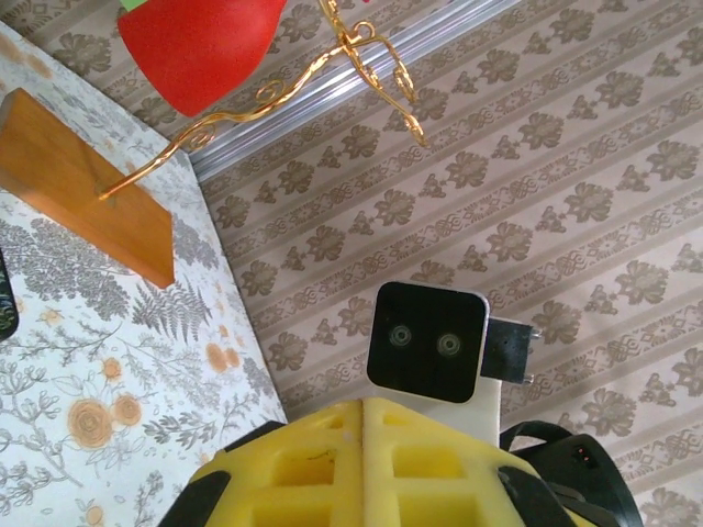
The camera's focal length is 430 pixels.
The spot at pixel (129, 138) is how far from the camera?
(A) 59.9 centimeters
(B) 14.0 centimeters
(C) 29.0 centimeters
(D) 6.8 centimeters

(A) 59.9 centimeters

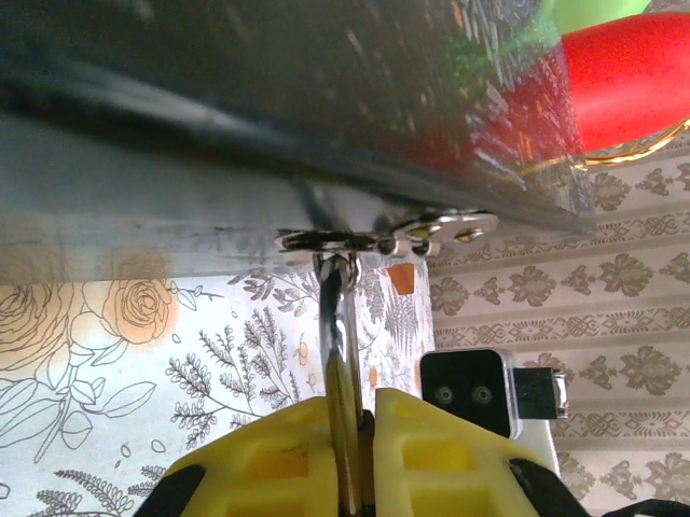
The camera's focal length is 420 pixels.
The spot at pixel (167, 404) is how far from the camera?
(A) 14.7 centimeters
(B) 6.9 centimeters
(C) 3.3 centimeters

(A) 14.7 centimeters

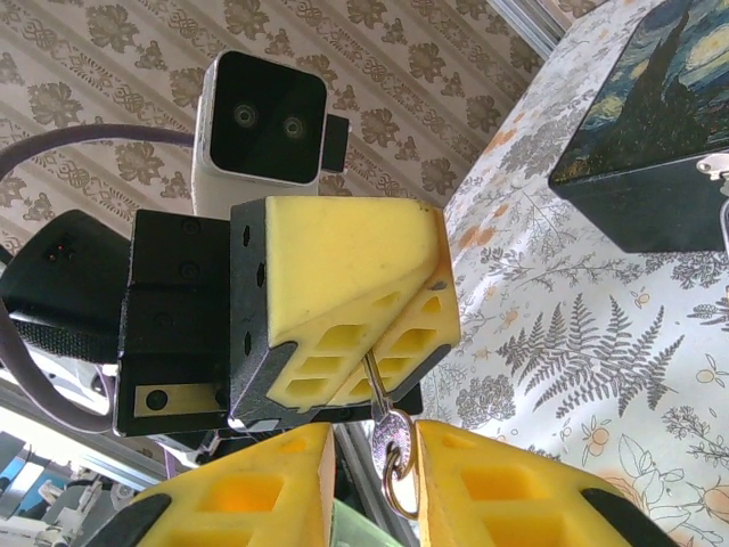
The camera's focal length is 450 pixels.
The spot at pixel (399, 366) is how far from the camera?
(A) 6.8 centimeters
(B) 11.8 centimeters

(B) 11.8 centimeters

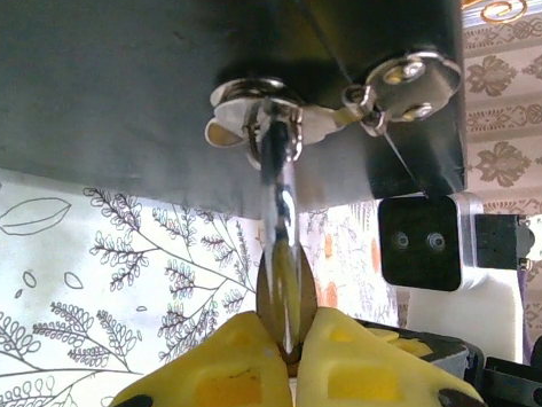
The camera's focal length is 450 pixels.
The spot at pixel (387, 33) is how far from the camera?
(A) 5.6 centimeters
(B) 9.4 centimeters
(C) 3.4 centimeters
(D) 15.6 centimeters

(A) 5.6 centimeters

